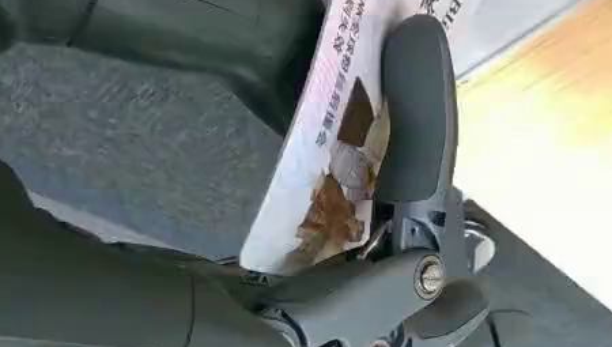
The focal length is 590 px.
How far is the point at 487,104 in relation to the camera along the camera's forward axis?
0.759 feet

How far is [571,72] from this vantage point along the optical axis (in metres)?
0.22

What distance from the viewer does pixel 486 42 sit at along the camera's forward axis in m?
0.17

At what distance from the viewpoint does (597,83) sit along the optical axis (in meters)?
0.22

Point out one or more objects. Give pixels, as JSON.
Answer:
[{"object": "card", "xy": [365, 78]}]

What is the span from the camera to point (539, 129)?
0.799 feet

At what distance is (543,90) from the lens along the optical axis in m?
0.23
